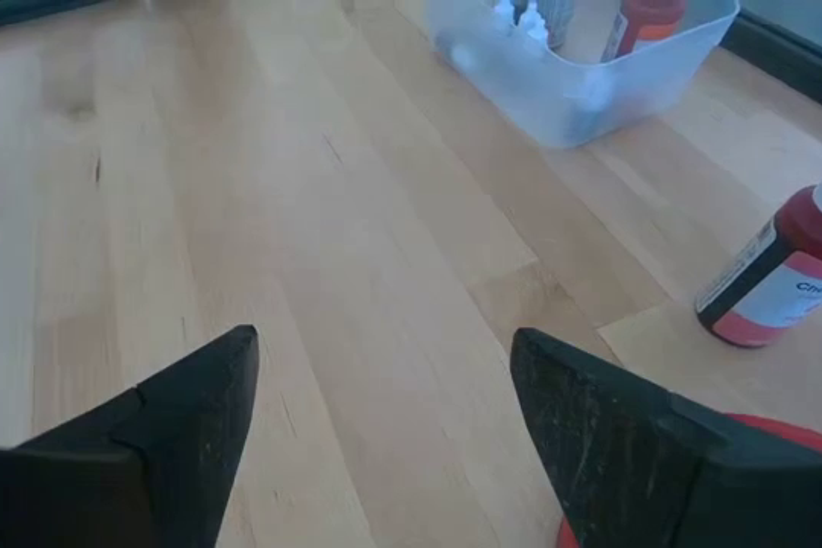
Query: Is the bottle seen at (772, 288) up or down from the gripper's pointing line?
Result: It's down.
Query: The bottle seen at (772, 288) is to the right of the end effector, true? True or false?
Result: True
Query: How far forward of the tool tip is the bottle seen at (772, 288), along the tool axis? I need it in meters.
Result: It's 0.094 meters.
